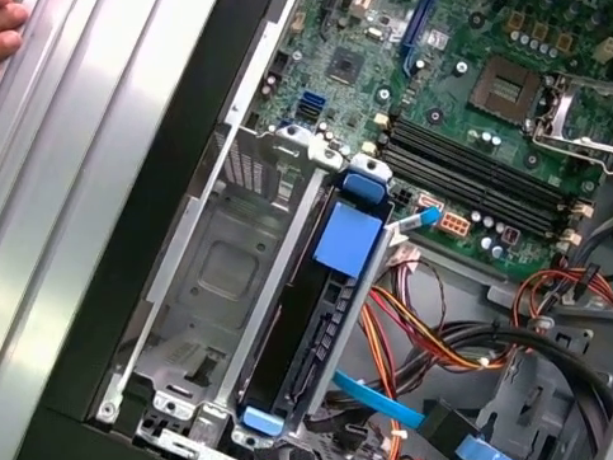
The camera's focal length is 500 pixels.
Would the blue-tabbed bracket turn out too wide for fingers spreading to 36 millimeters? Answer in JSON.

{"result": false}

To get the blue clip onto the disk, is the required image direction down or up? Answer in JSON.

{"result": "up"}

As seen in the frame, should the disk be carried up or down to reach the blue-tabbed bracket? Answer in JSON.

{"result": "up"}

